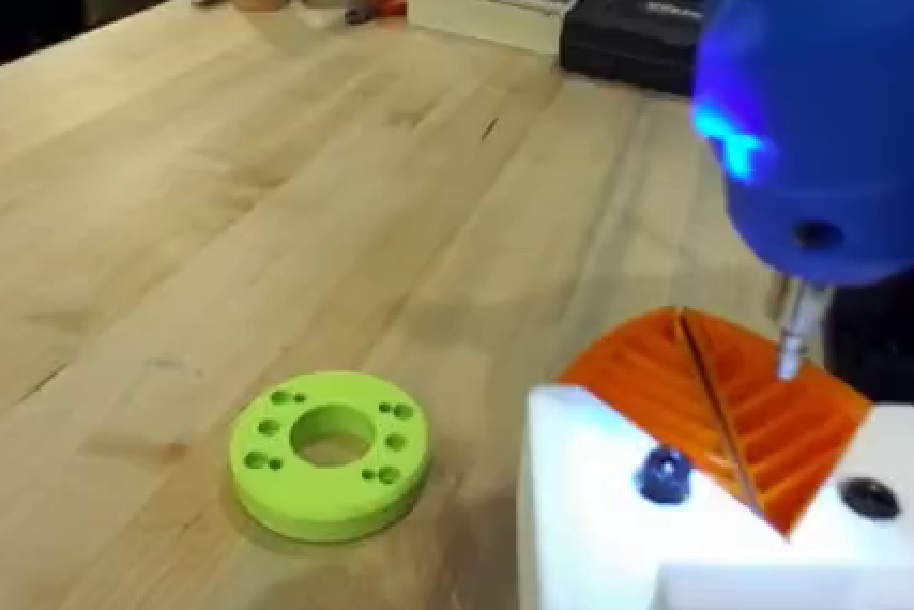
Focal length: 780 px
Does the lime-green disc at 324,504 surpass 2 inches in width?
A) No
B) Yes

B

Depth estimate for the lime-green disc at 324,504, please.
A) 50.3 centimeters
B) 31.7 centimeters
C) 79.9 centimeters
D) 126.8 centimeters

B

